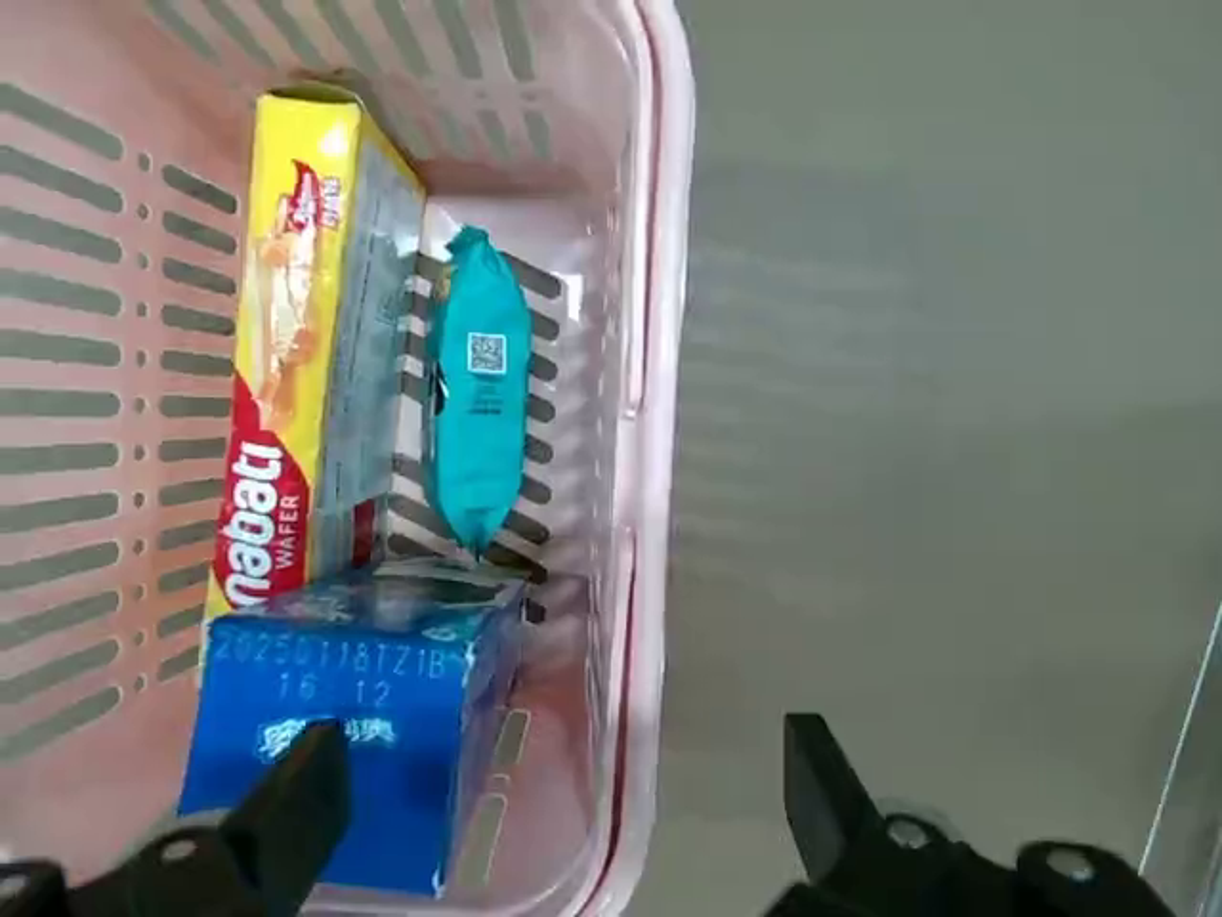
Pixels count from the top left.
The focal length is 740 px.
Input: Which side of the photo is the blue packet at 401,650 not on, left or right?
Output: right
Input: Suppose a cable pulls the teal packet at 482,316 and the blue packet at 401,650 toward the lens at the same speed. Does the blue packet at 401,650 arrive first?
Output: yes
